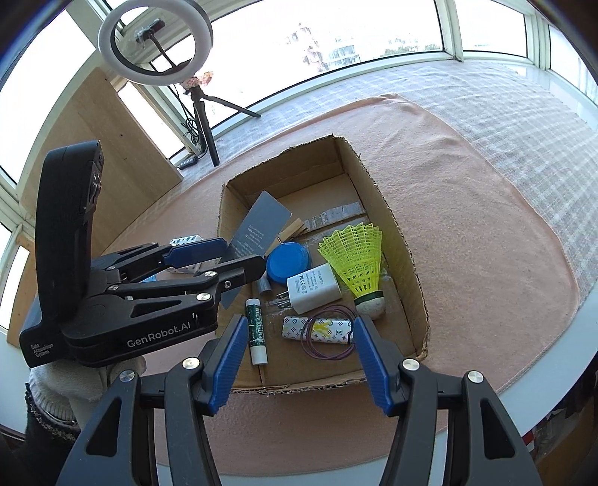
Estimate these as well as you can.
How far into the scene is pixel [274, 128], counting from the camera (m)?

0.445 m.

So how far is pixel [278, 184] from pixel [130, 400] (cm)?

29.4 cm.

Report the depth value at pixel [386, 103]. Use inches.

13.8 in.

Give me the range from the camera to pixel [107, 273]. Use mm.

116 mm.

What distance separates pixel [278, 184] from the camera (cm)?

30.2 cm.

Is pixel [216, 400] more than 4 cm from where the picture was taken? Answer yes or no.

Yes.

